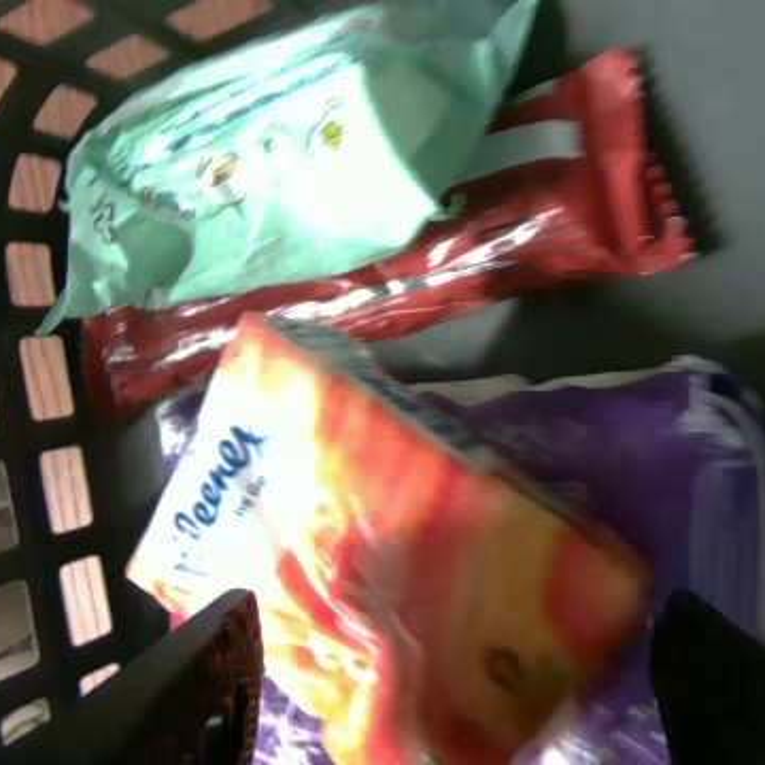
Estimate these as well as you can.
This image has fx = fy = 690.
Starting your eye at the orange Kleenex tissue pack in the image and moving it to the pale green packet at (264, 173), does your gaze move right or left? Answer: Left.
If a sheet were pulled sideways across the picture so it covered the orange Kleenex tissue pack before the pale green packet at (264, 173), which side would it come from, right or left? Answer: Right.
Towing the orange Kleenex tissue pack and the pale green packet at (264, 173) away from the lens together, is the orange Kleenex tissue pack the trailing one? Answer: Yes.
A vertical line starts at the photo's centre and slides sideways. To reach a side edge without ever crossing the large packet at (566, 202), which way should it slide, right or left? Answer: Left.
